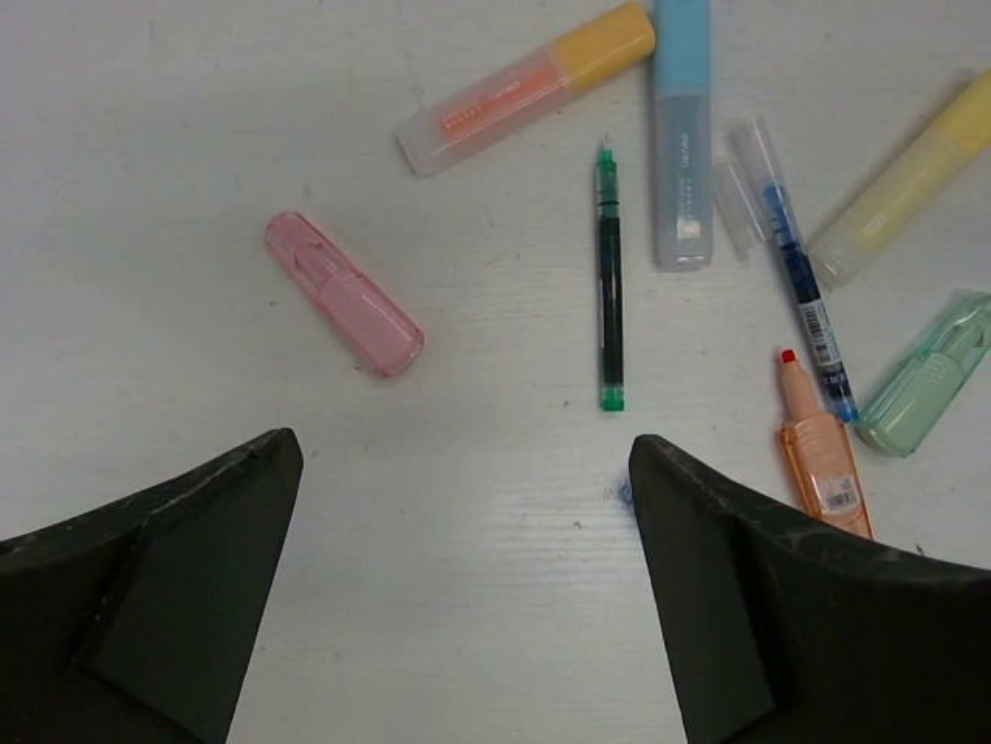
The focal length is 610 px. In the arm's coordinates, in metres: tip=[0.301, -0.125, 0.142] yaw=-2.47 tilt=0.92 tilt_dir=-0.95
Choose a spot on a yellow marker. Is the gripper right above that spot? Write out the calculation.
Yellow marker: pixel (957, 135)
Where the gripper would land: (456, 423)
Offset right in the image ≈ 0.218 m
Offset up in the image ≈ 0.126 m
Image right, in the arm's axes = (cos(yaw), sin(yaw)) = (cos(-2.47), sin(-2.47)) = (-0.783, -0.622)
Image up, in the arm's axes = (-sin(yaw), cos(yaw)) = (0.622, -0.783)
Move = offset right × image right + offset up × image up = 0.218 × (-0.783, -0.622) + 0.126 × (0.622, -0.783) = (-0.092, -0.234) m
Goal = tip + move = (0.301, -0.125) + (-0.092, -0.234) = (0.209, -0.359) m
Distance to move = √((-0.092)² + (-0.234)²) = 0.251 m
Lined up (within 0.02 m)? 0.251 ≥ 0.02, so no
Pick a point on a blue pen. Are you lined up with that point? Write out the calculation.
Blue pen: pixel (751, 143)
Where the gripper would land: (456, 423)
Offset right in the image ≈ 0.133 m
Offset up in the image ≈ 0.127 m
Image right, in the arm's axes = (cos(yaw), sin(yaw)) = (cos(-2.47), sin(-2.47)) = (-0.783, -0.622)
Image up, in the arm's axes = (-sin(yaw), cos(yaw)) = (0.622, -0.783)
Move = offset right × image right + offset up × image up = 0.133 × (-0.783, -0.622) + 0.127 × (0.622, -0.783) = (-0.025, -0.182) m
Goal = tip + move = (0.301, -0.125) + (-0.025, -0.182) = (0.276, -0.307) m
Distance to move = √((-0.025)² + (-0.182)²) = 0.184 m
Lined up (within 0.02 m)? 0.184 ≥ 0.02, so no
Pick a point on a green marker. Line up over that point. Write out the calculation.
Green marker: pixel (610, 259)
Where the gripper would land: (456, 423)
Offset right in the image ≈ 0.067 m
Offset up in the image ≈ 0.072 m
Image right, in the arm's axes = (cos(yaw), sin(yaw)) = (cos(-2.47), sin(-2.47)) = (-0.783, -0.622)
Image up, in the arm's axes = (-sin(yaw), cos(yaw)) = (0.622, -0.783)
Move = offset right × image right + offset up × image up = 0.067 × (-0.783, -0.622) + 0.072 × (0.622, -0.783) = (-0.008, -0.098) m
Goal = tip + move = (0.301, -0.125) + (-0.008, -0.098) = (0.293, -0.223) m
Distance to move = √((-0.008)² + (-0.098)²) = 0.098 m
Lined up before the move (within 0.02 m)? 0.098 ≥ 0.02, so no
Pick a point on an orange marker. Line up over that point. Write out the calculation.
Orange marker: pixel (813, 434)
Where the gripper would land: (456, 423)
Offset right in the image ≈ 0.157 m
Offset up in the image ≈ -0.005 m
Image right, in the arm's axes = (cos(yaw), sin(yaw)) = (cos(-2.47), sin(-2.47)) = (-0.783, -0.622)
Image up, in the arm's axes = (-sin(yaw), cos(yaw)) = (0.622, -0.783)
Move = offset right × image right + offset up × image up = 0.157 × (-0.783, -0.622) + (-0.005) × (0.622, -0.783) = (-0.126, -0.094) m
Goal = tip + move = (0.301, -0.125) + (-0.126, -0.094) = (0.175, -0.219) m
Distance to move = √((-0.126)² + (-0.094)²) = 0.157 m
Lined up before the move (within 0.02 m)? 0.157 ≥ 0.02, so no
